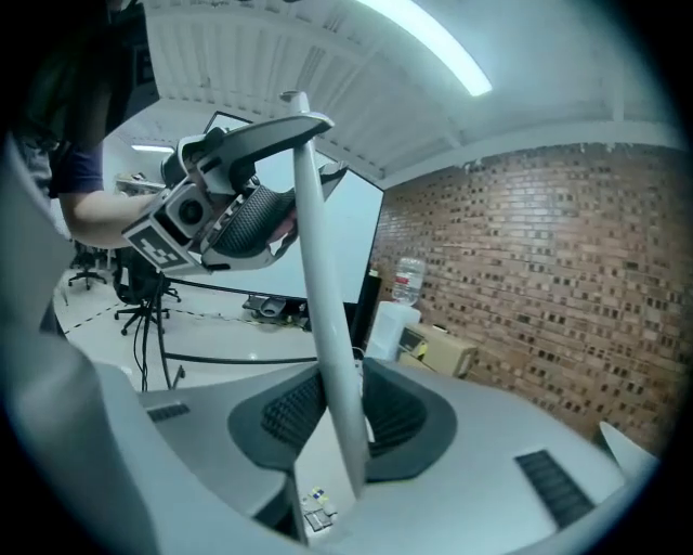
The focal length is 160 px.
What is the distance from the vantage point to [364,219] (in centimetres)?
106.9

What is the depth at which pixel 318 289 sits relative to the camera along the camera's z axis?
9.6 cm

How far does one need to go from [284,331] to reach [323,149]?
271.6cm

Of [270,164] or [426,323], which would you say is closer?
[270,164]

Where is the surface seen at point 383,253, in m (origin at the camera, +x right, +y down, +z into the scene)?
(0.523, -0.286, 2.152)

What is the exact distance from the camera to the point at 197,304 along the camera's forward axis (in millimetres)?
1962

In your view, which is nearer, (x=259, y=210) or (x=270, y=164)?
(x=259, y=210)

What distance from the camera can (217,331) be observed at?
1.558m

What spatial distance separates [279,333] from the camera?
195.5 centimetres

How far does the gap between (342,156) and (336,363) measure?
9.544 ft

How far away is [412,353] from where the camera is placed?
1124 millimetres

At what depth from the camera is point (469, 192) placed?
3.934ft

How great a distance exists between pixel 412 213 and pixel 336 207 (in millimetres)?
1268

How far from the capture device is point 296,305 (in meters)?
2.486

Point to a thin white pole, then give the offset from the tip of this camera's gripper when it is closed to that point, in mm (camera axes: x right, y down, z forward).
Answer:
[319,283], offset (-8, -48, -10)

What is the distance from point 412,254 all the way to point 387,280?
463mm

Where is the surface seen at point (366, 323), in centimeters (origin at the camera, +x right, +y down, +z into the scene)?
(27.7, 63.4, 204.1)

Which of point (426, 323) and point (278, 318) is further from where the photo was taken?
point (278, 318)

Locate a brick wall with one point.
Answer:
(541, 271)
